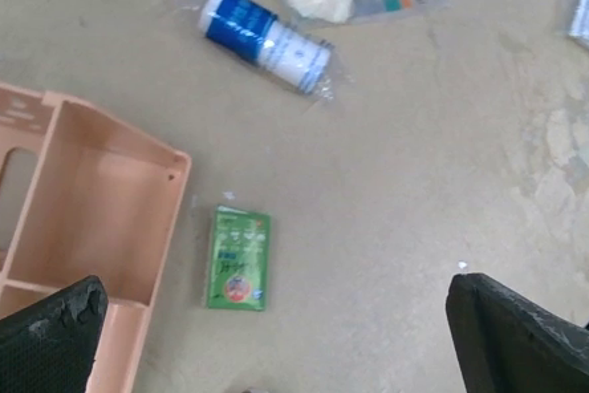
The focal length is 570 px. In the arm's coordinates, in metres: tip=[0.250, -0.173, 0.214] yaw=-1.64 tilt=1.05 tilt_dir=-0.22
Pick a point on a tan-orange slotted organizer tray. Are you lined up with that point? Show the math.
Tan-orange slotted organizer tray: pixel (72, 219)
Going straight down, the gripper lands at: (215, 298)
Gap right in the image ~ -0.081 m
Gap up in the image ~ 0.043 m
Image right, in the arm's axes = (cos(yaw), sin(yaw)) = (cos(-1.64), sin(-1.64)) = (-0.069, -0.998)
Image up, in the arm's axes = (-sin(yaw), cos(yaw)) = (0.998, -0.069)
Move = gap right * image right + gap up * image up = -0.081 * (-0.069, -0.998) + 0.043 * (0.998, -0.069) = (0.049, 0.078) m
Goal = tip + move = (0.250, -0.173) + (0.049, 0.078) = (0.299, -0.095) m
Distance to move = sqrt(0.049**2 + 0.078**2) = 0.092 m
Lined up (within 0.02 m)? 0.092 >= 0.02, so no
